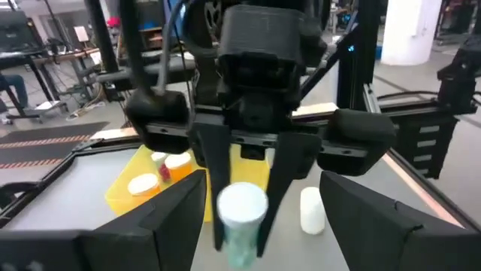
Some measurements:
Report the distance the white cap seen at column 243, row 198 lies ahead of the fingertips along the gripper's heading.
1.6 centimeters

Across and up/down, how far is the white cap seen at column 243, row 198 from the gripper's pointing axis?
1.0 centimeters left / 2.0 centimeters down

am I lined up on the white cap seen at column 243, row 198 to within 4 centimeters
yep

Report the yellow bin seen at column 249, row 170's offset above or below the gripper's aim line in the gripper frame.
16.9 centimeters down

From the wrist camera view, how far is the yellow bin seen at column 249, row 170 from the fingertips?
37.4 centimeters

